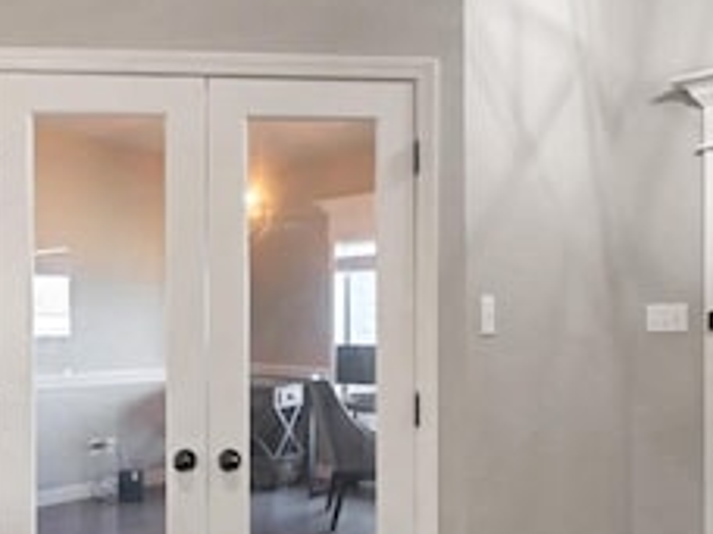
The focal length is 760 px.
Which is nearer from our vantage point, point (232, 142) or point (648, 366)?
point (232, 142)

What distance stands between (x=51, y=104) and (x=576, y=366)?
196cm

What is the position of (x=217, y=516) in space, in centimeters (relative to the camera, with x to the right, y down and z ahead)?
(-40, 73, 214)

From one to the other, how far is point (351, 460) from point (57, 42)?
146cm

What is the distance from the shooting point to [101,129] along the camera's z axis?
2.23 meters

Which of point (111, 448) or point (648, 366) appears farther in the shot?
point (648, 366)

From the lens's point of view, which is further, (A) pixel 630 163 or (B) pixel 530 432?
(A) pixel 630 163

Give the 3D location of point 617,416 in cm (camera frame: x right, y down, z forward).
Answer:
(108, 63, 307)

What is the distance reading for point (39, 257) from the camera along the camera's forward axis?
217 centimetres

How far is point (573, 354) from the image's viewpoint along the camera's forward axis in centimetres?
278

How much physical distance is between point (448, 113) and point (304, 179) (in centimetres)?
46

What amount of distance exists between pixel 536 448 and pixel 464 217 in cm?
86

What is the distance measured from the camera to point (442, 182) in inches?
88.9

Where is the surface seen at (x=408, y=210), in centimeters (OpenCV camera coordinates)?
(15, -15, 225)

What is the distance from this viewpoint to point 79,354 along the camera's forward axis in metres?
2.18

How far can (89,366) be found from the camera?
2177mm

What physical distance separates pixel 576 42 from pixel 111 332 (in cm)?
198

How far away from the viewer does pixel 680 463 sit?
3062mm

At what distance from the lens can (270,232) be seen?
2.23 metres

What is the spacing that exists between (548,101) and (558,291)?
26.3 inches

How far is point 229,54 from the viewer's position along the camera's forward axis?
2.24m
